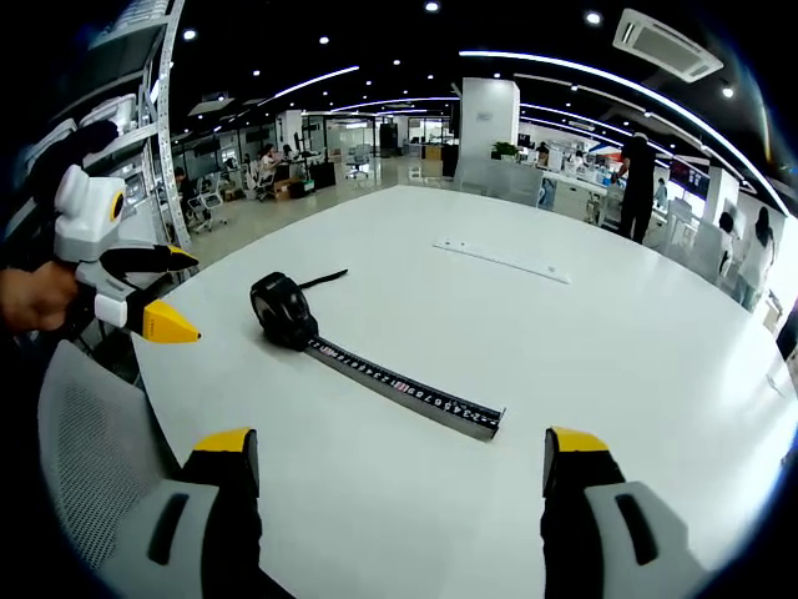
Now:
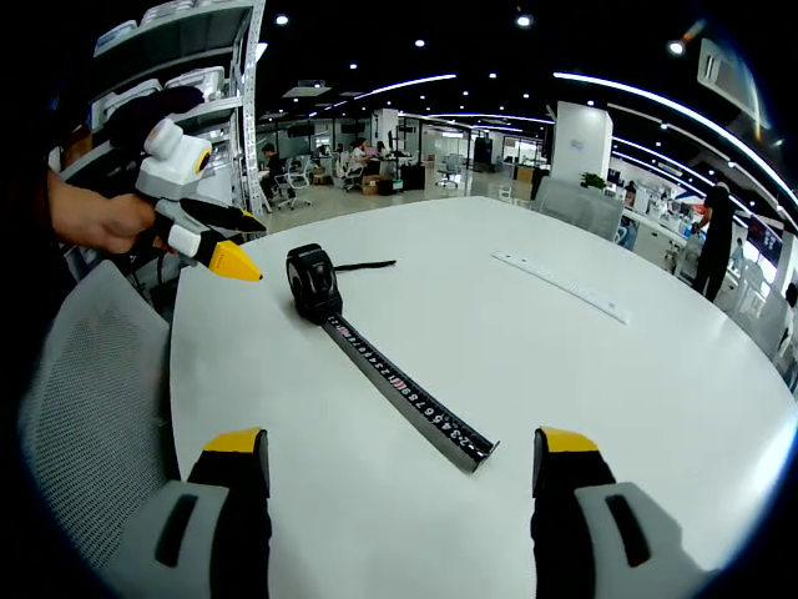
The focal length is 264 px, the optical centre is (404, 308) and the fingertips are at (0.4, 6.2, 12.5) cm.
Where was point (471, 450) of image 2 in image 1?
[484, 422]
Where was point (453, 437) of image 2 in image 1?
[466, 416]
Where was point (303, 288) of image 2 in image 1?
[278, 319]
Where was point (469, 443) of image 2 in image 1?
[481, 417]
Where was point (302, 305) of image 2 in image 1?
[278, 335]
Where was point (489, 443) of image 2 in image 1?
[497, 412]
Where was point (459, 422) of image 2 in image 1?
[466, 403]
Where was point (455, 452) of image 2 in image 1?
[471, 427]
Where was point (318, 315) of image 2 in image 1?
[299, 342]
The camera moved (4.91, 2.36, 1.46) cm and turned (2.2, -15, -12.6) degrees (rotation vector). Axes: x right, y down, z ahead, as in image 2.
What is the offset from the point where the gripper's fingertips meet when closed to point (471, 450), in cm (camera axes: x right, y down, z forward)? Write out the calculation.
In image 1: (484, 422)
Lens distortion: noticeable, but triangulation still works here
Without the rotation = (484, 422) rotated by (-2.2, 15, 12.6) degrees = (536, 473)
Disparity in x = 536 - 471 = 65 px
Pixels from centre = 536 - 404 = 132 px
Depth = (focal length * move right - pixels from centre * move ahead) / disparity = (264 * 4.91 - 132 * 1.46) / 65 = (1296.24 - 192.72) / 65 = 1103.52 / 65 = 17.0 cm
Right of the camera: about 5.0 cm
Down from the camera: about 10.4 cm
Offset = (right, down, depth) - fingertips = (5.0, 10.4, 17.0) - (0.4, 6.2, 12.5) = (4.6, 4.2, 4.5) cm
Between the fingers? no
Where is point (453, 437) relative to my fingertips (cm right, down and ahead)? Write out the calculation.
In image 1: (466, 416)
Lens distortion: small
Without the rotation = (466, 416) rotated by (-2.2, 15, 12.6) degrees = (516, 459)
Disparity in x = 516 - 453 = 63 px
Pixels from centre = 516 - 404 = 112 px
Depth = (focal length * move right - pixels from centre * move ahead) / disparity = (264 * 4.91 - 112 * 1.46) / 63 = (1296.24 - 163.52) / 63 = 1132.72 / 63 = 18.0 cm
Right of the camera: about 3.7 cm
Down from the camera: about 9.7 cm
Offset = (right, down, depth) - fingertips = (3.7, 9.7, 18.0) - (0.4, 6.2, 12.5) = (3.3, 3.5, 5.5) cm
Between the fingers? no
